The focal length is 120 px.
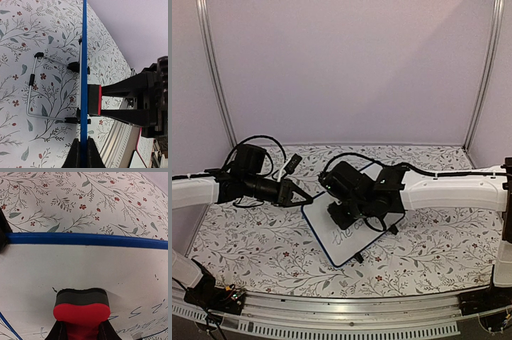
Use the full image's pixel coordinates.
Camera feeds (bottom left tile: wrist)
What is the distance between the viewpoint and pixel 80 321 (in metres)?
0.073

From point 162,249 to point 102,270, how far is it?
46mm

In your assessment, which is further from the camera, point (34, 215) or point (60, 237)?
point (34, 215)

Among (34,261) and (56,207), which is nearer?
(34,261)

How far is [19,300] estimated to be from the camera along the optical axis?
0.086 metres

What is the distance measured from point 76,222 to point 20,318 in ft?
0.705

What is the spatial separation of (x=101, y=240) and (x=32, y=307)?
0.083 meters

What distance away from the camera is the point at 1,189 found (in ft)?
0.838

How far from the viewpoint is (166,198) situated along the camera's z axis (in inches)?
13.77

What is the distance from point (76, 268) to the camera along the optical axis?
7.3cm

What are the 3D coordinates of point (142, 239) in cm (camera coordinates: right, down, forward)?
(3.7, -1.0, 6.8)

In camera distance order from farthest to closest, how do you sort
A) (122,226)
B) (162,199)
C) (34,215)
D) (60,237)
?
(162,199) > (122,226) > (34,215) > (60,237)

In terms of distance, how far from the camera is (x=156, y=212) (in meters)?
0.312

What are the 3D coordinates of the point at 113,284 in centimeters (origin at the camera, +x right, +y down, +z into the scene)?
(2.1, 2.1, 8.4)

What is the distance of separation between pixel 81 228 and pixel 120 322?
0.199 metres

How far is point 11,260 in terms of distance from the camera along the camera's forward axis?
65mm

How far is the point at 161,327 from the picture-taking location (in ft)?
0.572

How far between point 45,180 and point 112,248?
32.7 centimetres

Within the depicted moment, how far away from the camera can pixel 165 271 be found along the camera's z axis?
0.085m

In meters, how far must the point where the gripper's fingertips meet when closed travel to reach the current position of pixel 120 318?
0.051

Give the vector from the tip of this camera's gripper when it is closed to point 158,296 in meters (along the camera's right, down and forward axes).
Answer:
(0.079, -0.010, 0.010)

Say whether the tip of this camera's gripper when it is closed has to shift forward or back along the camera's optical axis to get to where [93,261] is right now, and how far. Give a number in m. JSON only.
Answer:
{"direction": "back", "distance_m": 0.022}

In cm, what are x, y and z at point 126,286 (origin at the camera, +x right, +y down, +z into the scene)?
(3.3, 2.4, 8.7)

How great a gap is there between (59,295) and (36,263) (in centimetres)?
2.8

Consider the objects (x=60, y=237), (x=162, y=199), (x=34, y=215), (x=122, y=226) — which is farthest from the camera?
(x=162, y=199)

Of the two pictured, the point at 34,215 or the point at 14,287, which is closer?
the point at 14,287

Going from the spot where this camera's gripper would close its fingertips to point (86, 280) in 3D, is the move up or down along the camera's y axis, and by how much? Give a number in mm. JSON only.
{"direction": "up", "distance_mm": 35}
